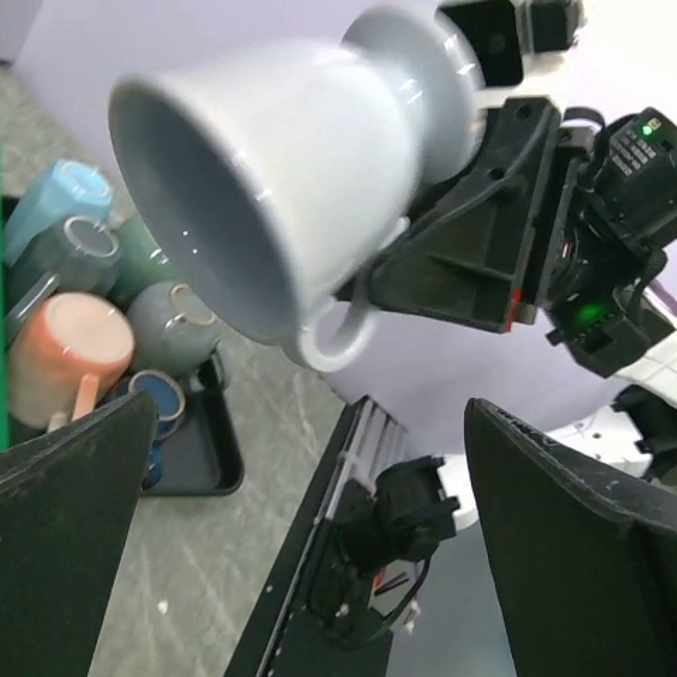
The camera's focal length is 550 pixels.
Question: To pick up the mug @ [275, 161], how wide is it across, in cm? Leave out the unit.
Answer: 11

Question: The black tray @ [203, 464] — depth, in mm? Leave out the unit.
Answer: 561

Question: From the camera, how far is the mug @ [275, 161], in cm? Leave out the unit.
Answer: 13

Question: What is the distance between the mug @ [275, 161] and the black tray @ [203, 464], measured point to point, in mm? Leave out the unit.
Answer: 478

